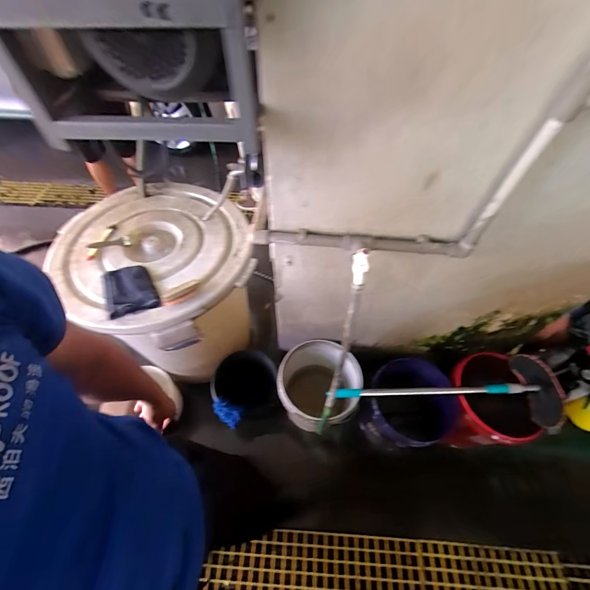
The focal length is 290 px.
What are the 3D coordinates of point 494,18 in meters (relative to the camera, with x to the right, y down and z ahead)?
(0.251, -0.349, 0.369)

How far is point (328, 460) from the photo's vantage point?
1298 mm

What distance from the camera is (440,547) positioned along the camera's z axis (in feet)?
3.640

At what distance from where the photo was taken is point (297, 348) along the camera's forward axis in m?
1.192

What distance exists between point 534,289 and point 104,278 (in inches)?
47.88

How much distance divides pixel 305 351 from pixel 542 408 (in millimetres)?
853

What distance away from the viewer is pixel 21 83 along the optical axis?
0.398 m

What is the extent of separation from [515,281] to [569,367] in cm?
87.3

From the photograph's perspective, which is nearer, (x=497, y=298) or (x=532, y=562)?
(x=497, y=298)

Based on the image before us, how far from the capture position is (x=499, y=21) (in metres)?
0.371

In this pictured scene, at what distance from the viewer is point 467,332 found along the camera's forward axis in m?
1.066

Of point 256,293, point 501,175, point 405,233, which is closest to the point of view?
point 501,175

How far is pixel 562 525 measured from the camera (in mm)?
1113

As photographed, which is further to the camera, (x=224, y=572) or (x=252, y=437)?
(x=252, y=437)

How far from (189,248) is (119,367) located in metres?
0.548

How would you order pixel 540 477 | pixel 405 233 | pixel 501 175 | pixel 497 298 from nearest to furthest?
pixel 501 175
pixel 405 233
pixel 497 298
pixel 540 477

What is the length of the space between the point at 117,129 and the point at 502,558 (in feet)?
5.772

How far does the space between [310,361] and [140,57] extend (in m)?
1.062

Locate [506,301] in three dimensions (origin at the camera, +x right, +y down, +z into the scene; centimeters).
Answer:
(64.6, 1.9, 89.3)

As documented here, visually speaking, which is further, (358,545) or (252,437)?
(252,437)

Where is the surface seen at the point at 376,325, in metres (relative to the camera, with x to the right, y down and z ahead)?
(0.299, 0.112, 1.076)

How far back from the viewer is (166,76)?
1.300 ft

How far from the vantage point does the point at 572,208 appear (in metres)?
0.583
